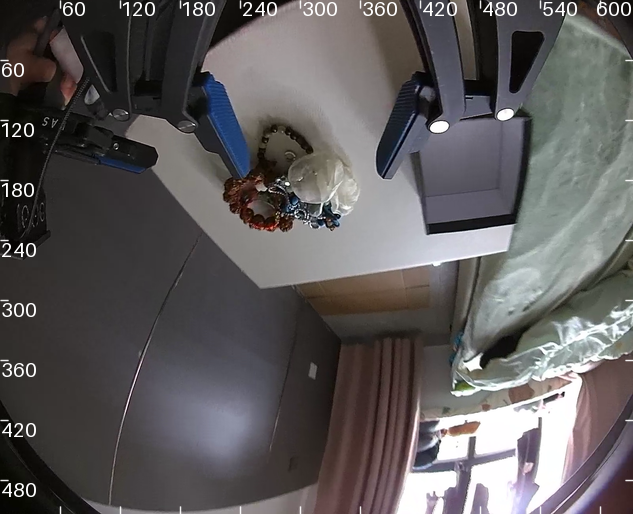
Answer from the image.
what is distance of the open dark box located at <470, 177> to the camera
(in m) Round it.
0.22m
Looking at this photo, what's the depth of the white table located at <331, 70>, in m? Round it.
0.17m
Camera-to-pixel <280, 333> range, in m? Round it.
1.08m
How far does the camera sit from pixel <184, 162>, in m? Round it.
0.26m
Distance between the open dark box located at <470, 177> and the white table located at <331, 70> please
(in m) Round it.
0.18m
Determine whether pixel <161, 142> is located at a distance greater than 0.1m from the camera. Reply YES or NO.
YES
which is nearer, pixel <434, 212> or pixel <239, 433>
Pixel <434, 212>
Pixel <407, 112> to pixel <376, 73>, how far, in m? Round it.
0.14m
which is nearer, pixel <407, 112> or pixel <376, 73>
Pixel <407, 112>
